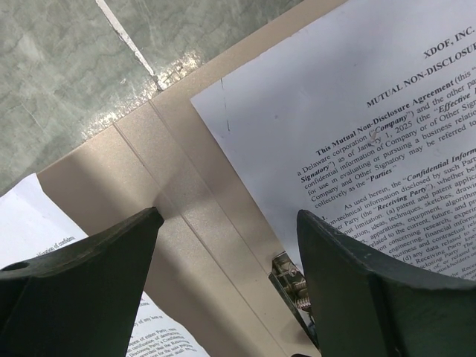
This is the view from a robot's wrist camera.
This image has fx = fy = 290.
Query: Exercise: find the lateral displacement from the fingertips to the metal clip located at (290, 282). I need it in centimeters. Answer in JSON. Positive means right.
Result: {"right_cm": 3.7}
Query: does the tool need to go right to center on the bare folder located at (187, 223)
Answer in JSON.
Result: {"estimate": false}
